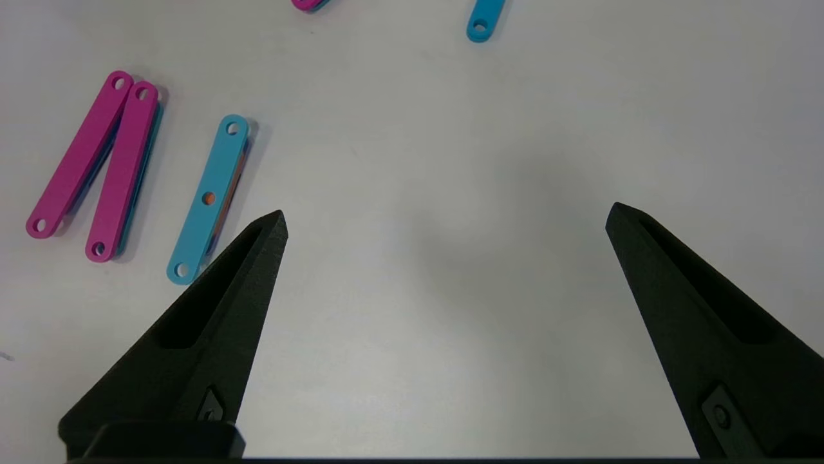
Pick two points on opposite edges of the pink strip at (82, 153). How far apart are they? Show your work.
Physical span ≈ 12.8 cm
Opposite edges: (36, 238), (127, 74)
Apparent span = √((127 - 36)² + (238 - 74)²) = 188 px
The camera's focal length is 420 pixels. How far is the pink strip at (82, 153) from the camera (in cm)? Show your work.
Depth = focal length · physical span / apparent span = 420 · 12.8 / 188 = 28.6 cm
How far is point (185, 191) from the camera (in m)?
0.292
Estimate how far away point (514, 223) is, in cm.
27.1
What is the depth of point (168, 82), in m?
0.305
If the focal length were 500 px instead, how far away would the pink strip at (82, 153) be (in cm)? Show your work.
Depth = focal length · physical span / apparent span = 500 · 12.8 / 188 = 34.0 cm
